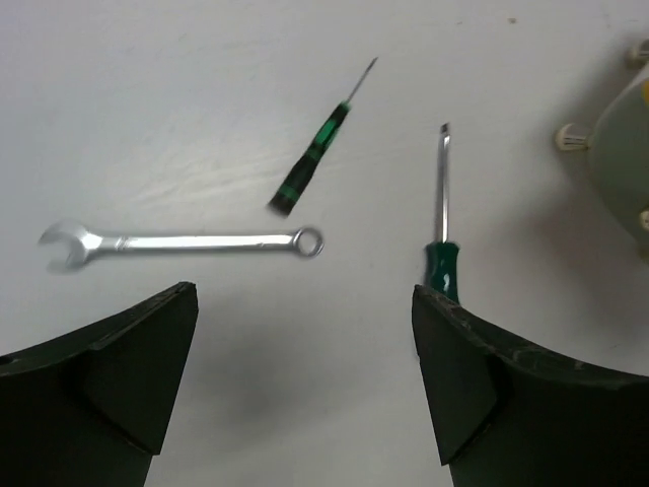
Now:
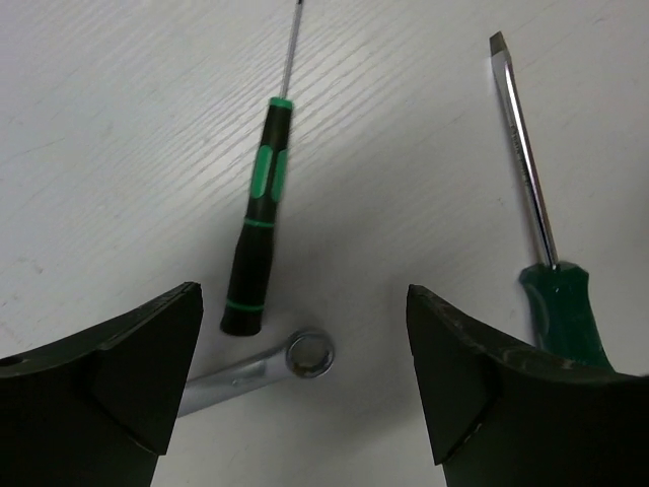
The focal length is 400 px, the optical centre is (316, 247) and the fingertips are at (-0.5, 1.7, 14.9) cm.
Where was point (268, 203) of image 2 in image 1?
[322, 148]
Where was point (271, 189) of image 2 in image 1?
[327, 141]
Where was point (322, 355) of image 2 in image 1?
[314, 246]
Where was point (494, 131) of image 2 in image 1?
[431, 168]
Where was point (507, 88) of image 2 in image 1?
[443, 150]
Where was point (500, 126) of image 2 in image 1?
[435, 166]
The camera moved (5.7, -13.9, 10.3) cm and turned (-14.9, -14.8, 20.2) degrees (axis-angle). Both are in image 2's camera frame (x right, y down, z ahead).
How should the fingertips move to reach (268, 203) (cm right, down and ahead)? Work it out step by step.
Same point in image 1: (322, 148)
Lens distortion: small
Corrected for the turn = (322, 148) rotated by (14.9, 14.8, -20.2) degrees = (373, 9)
Disparity in y = 9 − 203 = -194 px
Pixels from centre = 9 − 247 = -238 px
Depth = (focal length × move down − pixels from centre × move ahead) ÷ disparity = (400 × (-13.9) − (-238) × 10.3) ÷ (-194) = (-5560 − (-2451.4)) ÷ (-194) = -3108.6 ÷ (-194) = 16.0 cm
Right of the camera = (x − centre x) × depth ÷ focal length = (268 − 316) × 16.0 ÷ 400 = -1.9 cm
Down from the camera = (y − centre y) × depth ÷ focal length = (203 − 247) × 16.0 ÷ 400 = -1.8 cm
From the fingertips = (right, down, depth) − fingertips = (-1.9, -1.8, 16.0) − (-0.5, 1.7, 14.9) = (-1.4, -3.5, 1.1) cm
Would the fingertips close on that exact spot? no
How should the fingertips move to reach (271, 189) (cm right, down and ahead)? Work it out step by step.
Same point in image 1: (327, 141)
Lens distortion: small
Corrected for the turn = (327, 141) rotated by (14.9, 14.8, -20.2) degrees = (375, -2)
Disparity in y = -2 − 189 = -191 px
Pixels from centre = -2 − 247 = -249 px
Depth = (focal length × move down − pixels from centre × move ahead) ÷ disparity = (400 × (-13.9) − (-249) × 10.3) ÷ (-191) = (-5560 − (-2564.7)) ÷ (-191) = -2995.3 ÷ (-191) = 15.7 cm
Right of the camera = (x − centre x) × depth ÷ focal length = (271 − 316) × 15.7 ÷ 400 = -1.8 cm
Down from the camera = (y − centre y) × depth ÷ focal length = (189 − 247) × 15.7 ÷ 400 = -2.3 cm
From the fingertips = (right, down, depth) − fingertips = (-1.8, -2.3, 15.7) − (-0.5, 1.7, 14.9) = (-1.3, -4.0, 0.8) cm
Would the fingertips close on that exact spot? no
